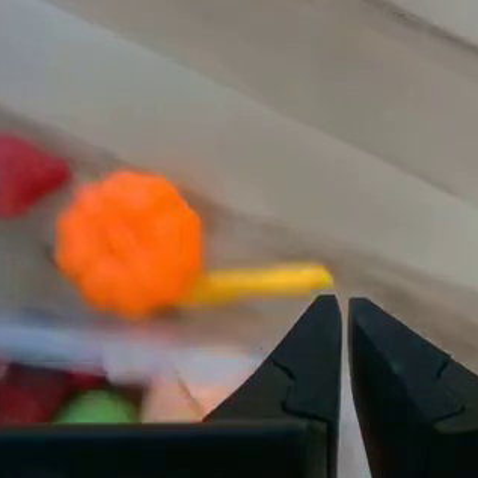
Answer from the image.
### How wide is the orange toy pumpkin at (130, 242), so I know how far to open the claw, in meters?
0.047 metres

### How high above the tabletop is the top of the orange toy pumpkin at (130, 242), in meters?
0.037 metres

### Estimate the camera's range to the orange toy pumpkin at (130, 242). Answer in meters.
0.171 metres

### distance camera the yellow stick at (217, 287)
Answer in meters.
0.200 metres

